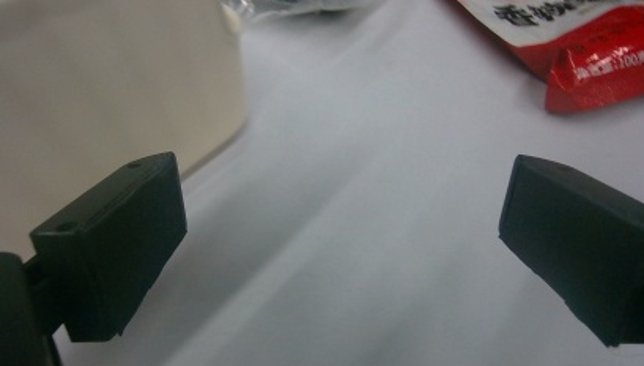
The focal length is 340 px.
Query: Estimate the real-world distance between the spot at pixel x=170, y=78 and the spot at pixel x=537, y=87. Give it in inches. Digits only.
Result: 7.2
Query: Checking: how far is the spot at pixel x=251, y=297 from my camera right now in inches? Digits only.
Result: 4.8
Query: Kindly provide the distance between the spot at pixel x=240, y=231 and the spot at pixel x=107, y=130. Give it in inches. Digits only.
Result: 2.3
